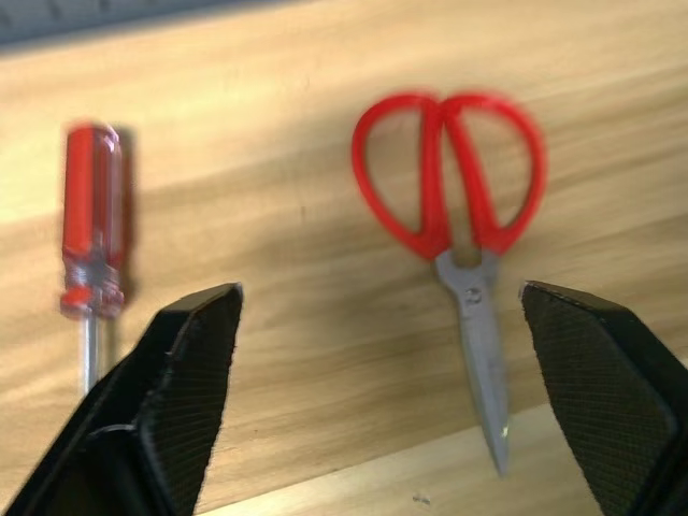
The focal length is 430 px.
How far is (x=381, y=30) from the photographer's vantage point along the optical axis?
0.773 feet

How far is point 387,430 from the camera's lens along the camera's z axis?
0.529 ft

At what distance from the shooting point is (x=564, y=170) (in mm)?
202

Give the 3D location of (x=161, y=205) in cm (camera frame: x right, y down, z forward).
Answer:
(-8.4, -2.5, 19.4)

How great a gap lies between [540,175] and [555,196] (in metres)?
0.012

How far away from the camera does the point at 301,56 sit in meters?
0.228

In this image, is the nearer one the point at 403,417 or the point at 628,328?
the point at 628,328

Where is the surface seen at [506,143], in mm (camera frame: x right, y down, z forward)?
(80, -58, 207)

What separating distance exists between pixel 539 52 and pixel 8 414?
30.1 centimetres

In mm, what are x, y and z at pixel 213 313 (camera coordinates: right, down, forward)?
(-26, 11, 84)

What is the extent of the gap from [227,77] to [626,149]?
20.6 cm

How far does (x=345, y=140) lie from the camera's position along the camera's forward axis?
0.681 feet

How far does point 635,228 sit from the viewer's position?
0.191m

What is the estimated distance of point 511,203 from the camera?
0.195 meters

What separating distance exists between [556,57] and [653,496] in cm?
23.3

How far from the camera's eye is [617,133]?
209 mm

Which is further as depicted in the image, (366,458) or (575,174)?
(575,174)

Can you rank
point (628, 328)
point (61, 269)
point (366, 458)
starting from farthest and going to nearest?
point (61, 269) > point (366, 458) > point (628, 328)

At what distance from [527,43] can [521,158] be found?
0.256ft

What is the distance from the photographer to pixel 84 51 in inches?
9.10

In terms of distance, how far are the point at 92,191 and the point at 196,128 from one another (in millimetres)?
59

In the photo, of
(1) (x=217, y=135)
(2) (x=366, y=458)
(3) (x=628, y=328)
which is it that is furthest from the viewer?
(1) (x=217, y=135)
